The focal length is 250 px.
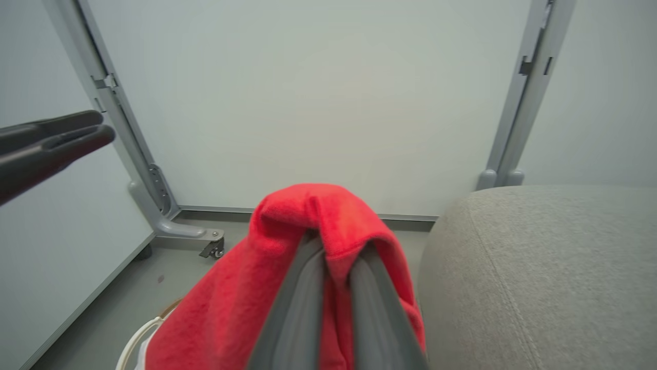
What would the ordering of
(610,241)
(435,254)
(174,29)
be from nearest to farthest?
1. (610,241)
2. (435,254)
3. (174,29)

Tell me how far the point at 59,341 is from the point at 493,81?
1.15 metres

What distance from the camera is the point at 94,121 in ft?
0.54

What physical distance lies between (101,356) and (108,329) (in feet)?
0.22

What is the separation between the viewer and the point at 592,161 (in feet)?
1.89

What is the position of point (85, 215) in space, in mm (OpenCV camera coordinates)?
(-545, 64, 540)

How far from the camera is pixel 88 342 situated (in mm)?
548

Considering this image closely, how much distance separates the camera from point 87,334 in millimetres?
565

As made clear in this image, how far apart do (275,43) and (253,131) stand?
0.22m

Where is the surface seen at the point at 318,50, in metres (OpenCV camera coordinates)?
(-0.022, -0.294, 0.537)

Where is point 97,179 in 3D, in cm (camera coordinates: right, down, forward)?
(-53.8, -1.7, 56.4)

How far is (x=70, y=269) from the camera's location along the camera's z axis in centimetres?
51.2

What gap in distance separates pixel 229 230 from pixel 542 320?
2.660 feet

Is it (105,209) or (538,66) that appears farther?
(105,209)

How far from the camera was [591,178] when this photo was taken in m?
0.60

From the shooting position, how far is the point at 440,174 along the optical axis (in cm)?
65.4

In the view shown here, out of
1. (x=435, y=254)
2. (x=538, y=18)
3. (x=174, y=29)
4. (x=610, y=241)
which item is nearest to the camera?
(x=610, y=241)

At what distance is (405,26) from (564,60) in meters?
0.33

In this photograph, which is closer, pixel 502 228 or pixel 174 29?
pixel 502 228

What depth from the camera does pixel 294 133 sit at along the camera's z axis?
2.134ft

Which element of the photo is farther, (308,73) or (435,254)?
(308,73)

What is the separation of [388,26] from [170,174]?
73.7 cm

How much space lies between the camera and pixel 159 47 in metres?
0.57
